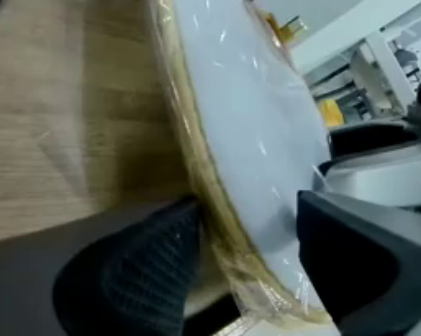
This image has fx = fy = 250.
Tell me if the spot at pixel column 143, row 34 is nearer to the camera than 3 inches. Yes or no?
No.
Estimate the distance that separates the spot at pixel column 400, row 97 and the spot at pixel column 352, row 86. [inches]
19.3 inches.
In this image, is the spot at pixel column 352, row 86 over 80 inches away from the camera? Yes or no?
No.
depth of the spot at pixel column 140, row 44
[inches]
6.3 inches.
